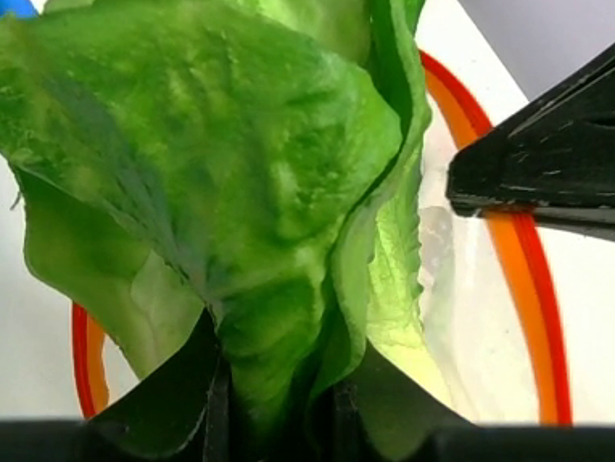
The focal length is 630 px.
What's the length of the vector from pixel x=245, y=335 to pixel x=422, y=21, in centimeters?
71.2 centimetres

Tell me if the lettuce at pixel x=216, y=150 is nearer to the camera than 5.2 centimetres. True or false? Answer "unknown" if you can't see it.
False

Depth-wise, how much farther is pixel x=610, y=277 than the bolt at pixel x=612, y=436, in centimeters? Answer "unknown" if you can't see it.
unknown

